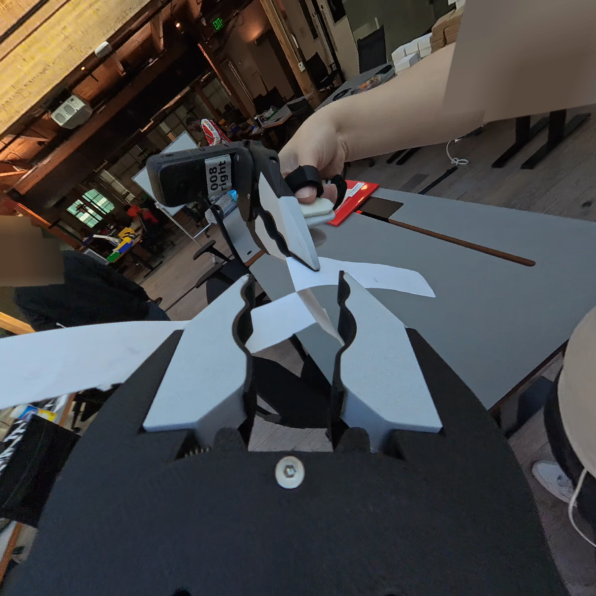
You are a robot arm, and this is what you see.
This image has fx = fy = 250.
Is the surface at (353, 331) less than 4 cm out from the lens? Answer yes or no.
no
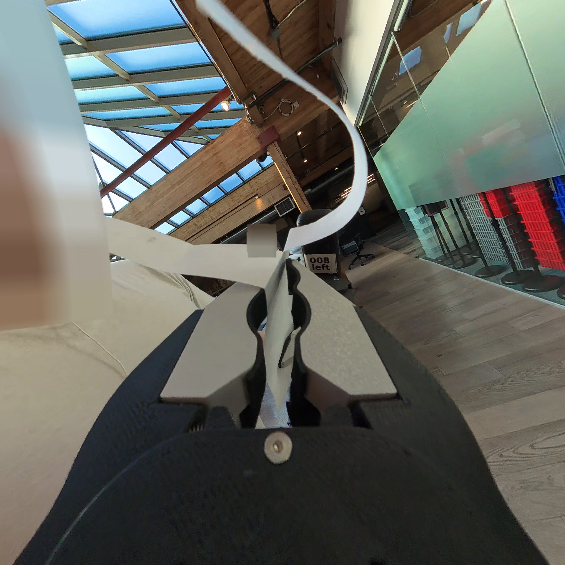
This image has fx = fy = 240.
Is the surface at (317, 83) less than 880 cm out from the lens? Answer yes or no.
yes
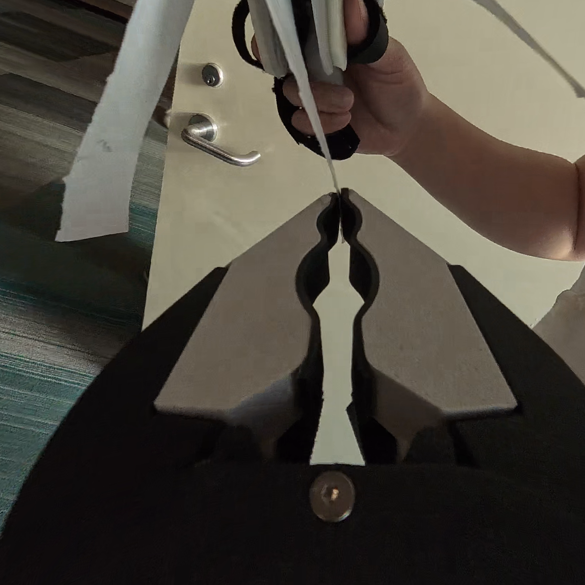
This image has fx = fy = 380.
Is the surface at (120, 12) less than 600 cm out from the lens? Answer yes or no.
yes
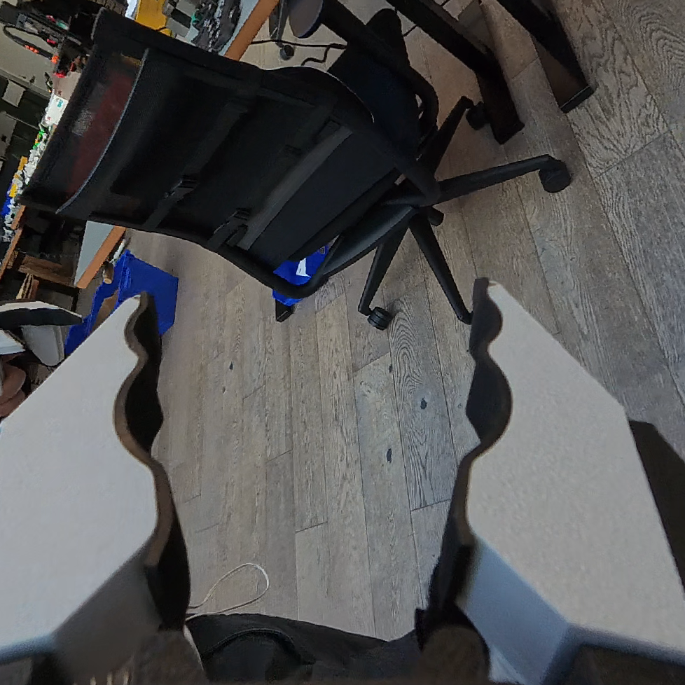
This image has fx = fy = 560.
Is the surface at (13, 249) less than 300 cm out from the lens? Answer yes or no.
no
